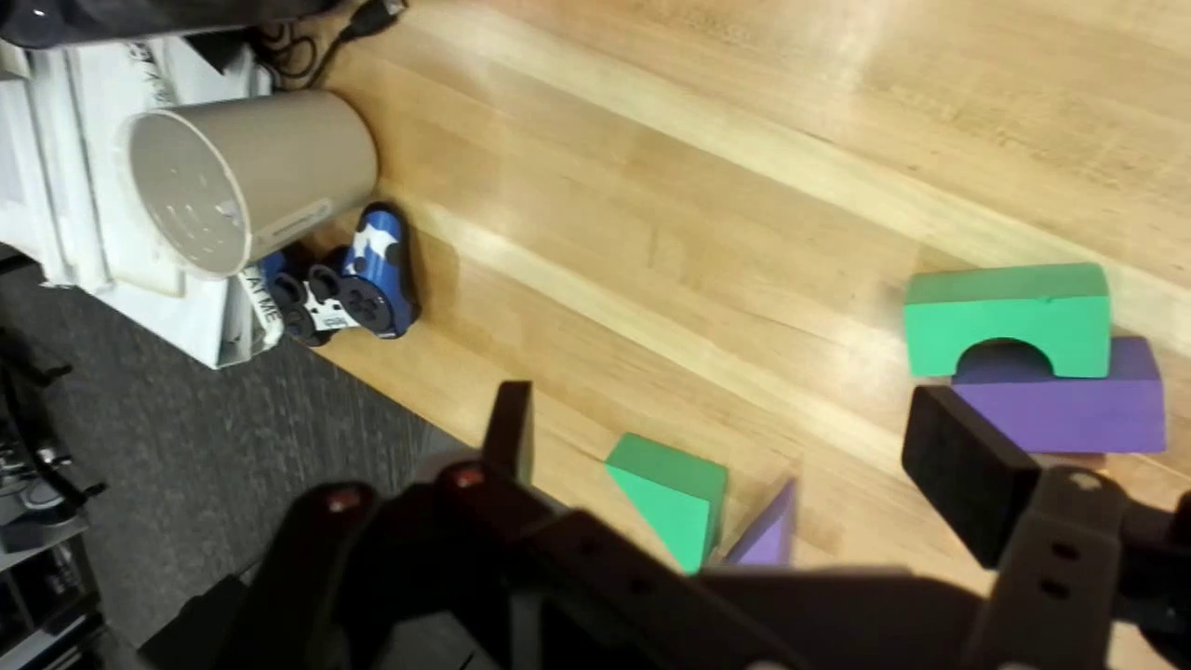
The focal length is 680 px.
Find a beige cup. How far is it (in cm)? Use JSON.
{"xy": [249, 168], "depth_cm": 36.7}
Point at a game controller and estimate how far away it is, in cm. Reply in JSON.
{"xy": [349, 291], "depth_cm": 46.9}
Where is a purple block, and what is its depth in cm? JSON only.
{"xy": [1061, 415], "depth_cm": 29.4}
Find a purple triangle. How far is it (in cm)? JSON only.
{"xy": [763, 545], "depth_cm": 40.5}
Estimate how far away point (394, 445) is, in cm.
234.4
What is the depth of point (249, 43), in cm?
45.5
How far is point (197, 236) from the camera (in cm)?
42.6
